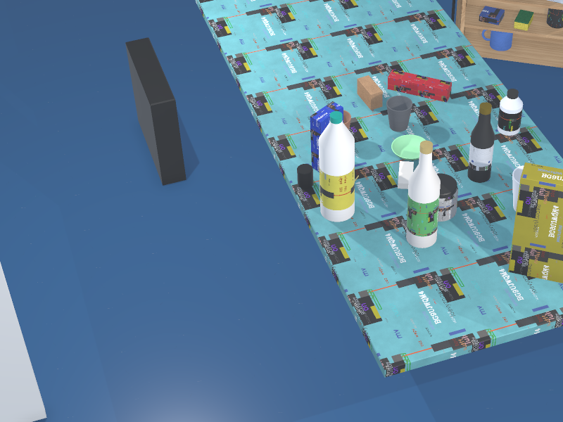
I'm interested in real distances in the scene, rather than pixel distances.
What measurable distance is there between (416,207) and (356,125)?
1.708 feet

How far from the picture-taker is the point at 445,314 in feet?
8.682

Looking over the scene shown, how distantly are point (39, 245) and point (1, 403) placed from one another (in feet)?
2.635

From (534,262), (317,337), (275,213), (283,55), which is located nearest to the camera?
(534,262)

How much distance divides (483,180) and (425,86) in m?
0.393

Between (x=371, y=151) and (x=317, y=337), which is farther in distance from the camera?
(x=317, y=337)

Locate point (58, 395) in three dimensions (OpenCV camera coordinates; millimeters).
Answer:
(-696, 575, 3537)

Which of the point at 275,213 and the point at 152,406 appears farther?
the point at 275,213

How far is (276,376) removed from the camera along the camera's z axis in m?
3.553

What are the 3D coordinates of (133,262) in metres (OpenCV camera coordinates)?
(-0.515, 0.180, 3.950)

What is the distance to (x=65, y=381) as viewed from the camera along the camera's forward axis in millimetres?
3576

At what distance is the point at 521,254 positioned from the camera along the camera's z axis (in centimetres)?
268.4

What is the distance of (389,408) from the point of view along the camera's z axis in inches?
135.60

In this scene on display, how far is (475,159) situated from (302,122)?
52.8 cm

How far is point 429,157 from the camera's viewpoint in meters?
2.643

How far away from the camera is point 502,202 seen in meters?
2.917

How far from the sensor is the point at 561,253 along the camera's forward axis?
8.663ft
